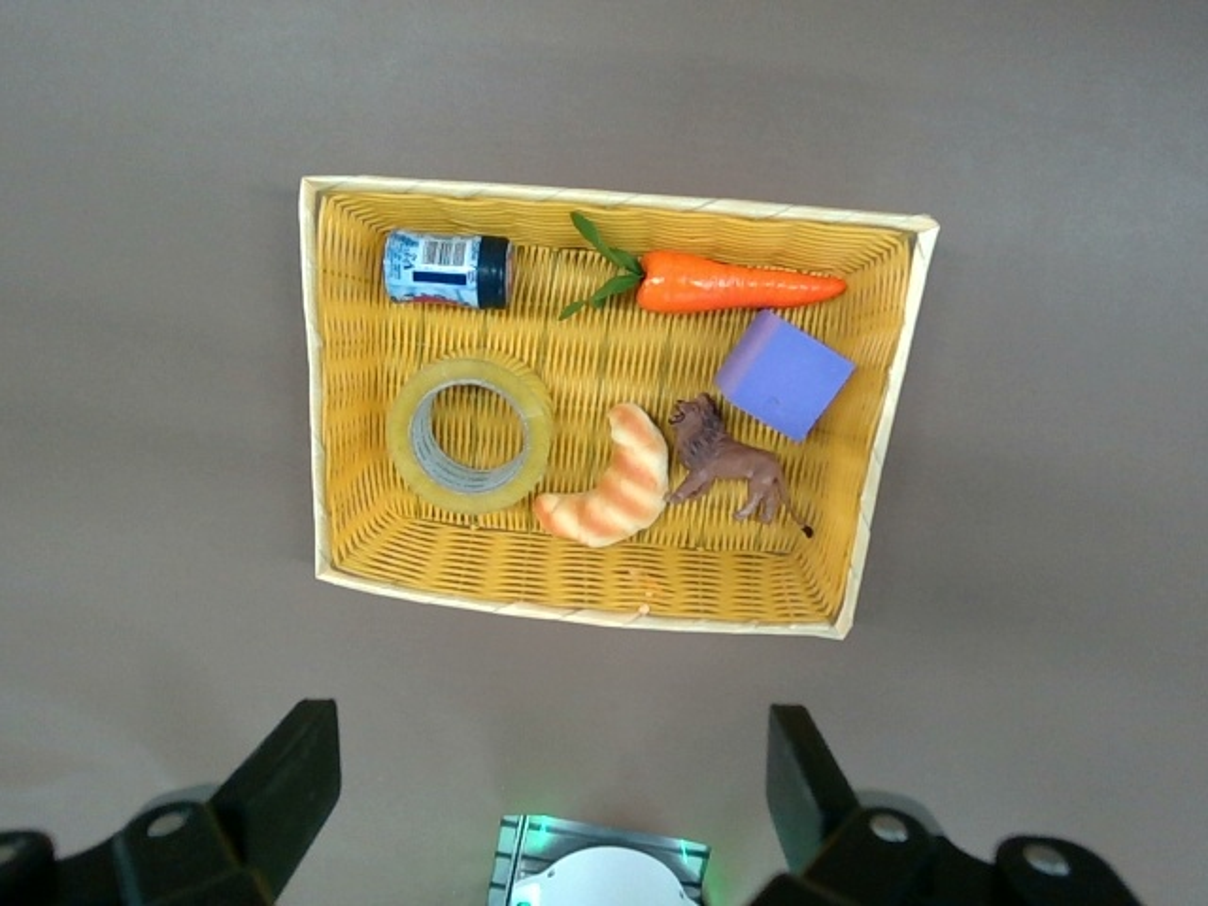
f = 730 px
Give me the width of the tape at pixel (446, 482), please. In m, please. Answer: Approx. 0.112 m
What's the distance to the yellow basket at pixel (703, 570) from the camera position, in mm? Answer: Approx. 558 mm
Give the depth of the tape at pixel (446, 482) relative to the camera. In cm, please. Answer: Approx. 52.3 cm
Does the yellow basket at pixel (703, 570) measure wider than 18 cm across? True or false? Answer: True
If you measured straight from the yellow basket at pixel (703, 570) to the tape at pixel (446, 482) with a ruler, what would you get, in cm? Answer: Approx. 20.3 cm
